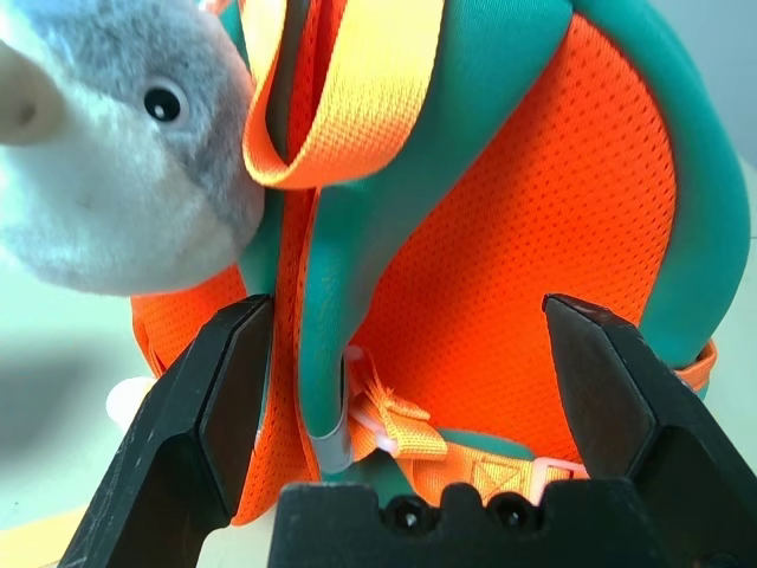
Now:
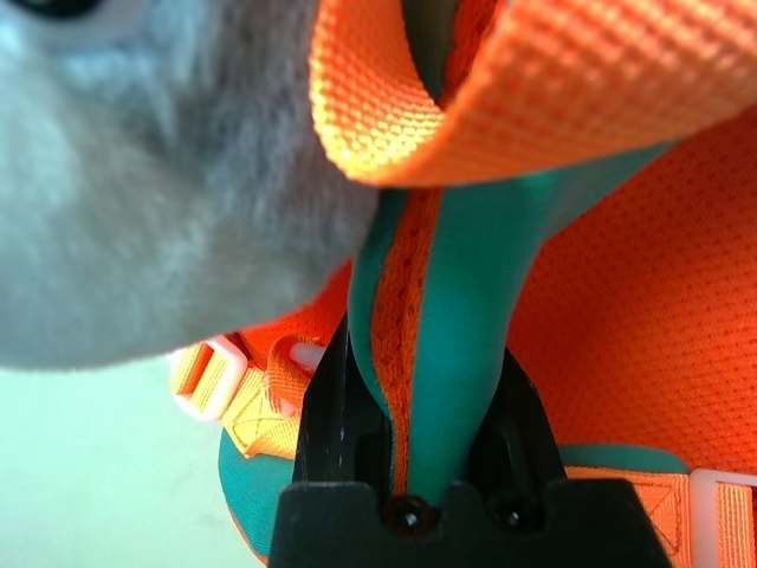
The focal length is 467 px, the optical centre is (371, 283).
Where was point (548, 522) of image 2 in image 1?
on the gripper
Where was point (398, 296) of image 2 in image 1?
moved
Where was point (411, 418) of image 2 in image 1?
moved
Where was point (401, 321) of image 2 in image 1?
moved
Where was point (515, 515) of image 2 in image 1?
on the gripper
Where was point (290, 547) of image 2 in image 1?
on the gripper
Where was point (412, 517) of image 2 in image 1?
on the gripper
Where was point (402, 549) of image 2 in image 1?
on the gripper
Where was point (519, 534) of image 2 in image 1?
on the gripper
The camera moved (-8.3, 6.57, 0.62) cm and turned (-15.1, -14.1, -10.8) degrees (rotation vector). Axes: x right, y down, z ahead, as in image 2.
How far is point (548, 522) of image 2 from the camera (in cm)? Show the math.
Same point in image 1: it moves with the camera, so can't triangulate
Depth: about 6.1 cm
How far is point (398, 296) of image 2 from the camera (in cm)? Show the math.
Same point in image 1: it moved, so can't triangulate
Depth: about 6.9 cm
